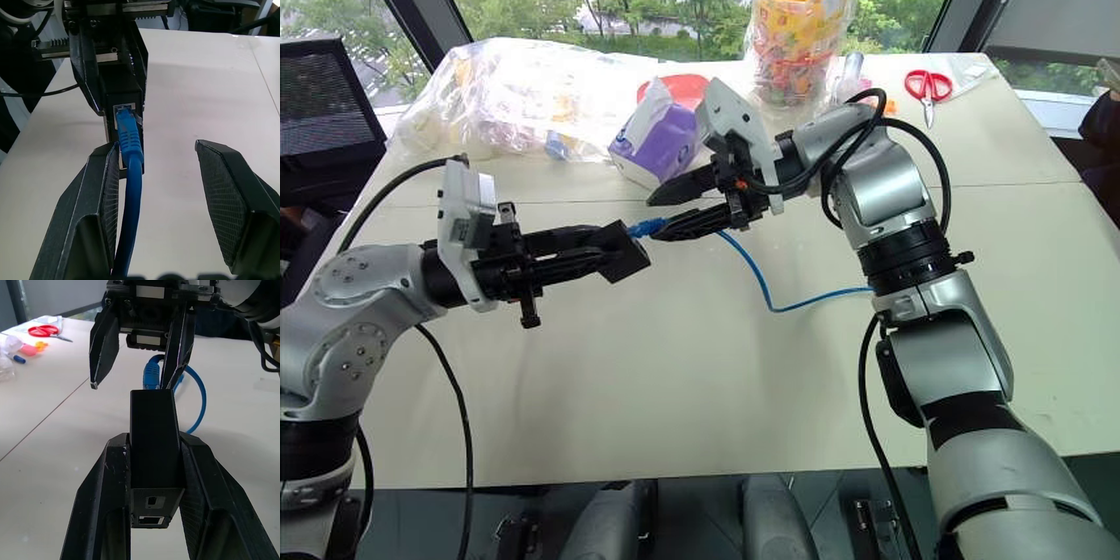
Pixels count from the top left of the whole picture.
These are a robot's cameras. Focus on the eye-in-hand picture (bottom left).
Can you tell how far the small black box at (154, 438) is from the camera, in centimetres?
Roughly 8.4 cm
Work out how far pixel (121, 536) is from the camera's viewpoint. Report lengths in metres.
Roughly 0.061 m
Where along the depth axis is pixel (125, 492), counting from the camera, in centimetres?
Roughly 6.2 cm
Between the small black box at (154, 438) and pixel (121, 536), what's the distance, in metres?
Roughly 0.035 m
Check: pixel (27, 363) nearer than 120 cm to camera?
Yes
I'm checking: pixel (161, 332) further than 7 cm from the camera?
Yes
